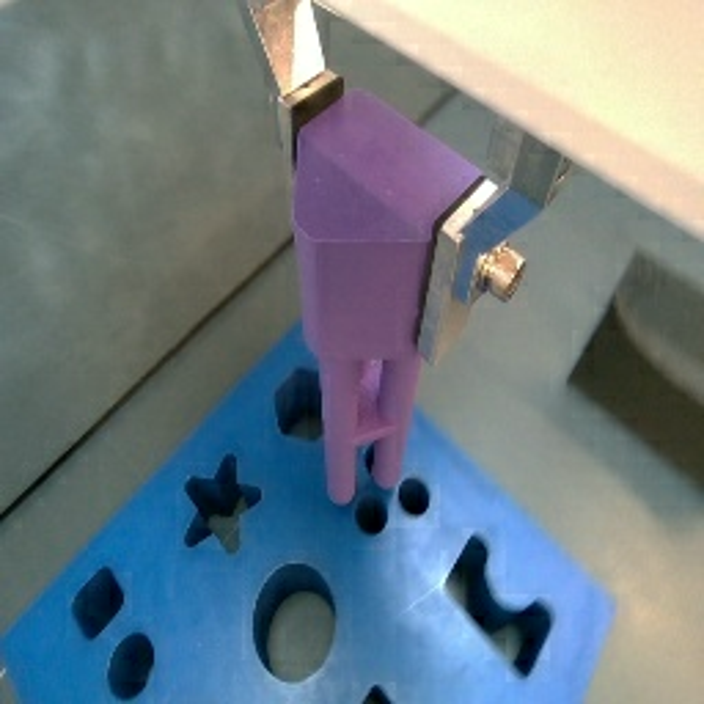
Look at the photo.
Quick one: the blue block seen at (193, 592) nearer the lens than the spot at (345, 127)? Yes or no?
No.
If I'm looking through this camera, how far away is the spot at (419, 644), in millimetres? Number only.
215
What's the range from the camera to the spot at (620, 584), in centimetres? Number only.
27.3
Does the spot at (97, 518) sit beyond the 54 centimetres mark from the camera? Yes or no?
No.
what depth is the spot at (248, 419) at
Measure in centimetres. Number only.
27.3
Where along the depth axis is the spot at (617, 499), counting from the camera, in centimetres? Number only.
29.8
